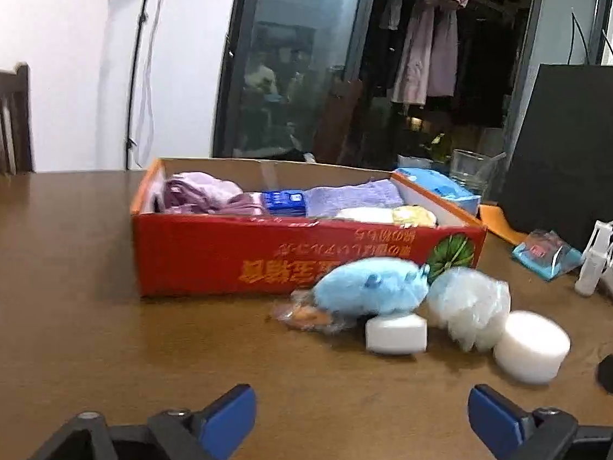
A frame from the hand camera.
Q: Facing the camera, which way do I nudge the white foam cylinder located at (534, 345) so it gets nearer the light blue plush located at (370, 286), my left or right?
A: Right.
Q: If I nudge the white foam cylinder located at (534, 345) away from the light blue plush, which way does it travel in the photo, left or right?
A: Right.
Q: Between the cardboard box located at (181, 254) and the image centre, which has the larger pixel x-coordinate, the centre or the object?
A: The centre.
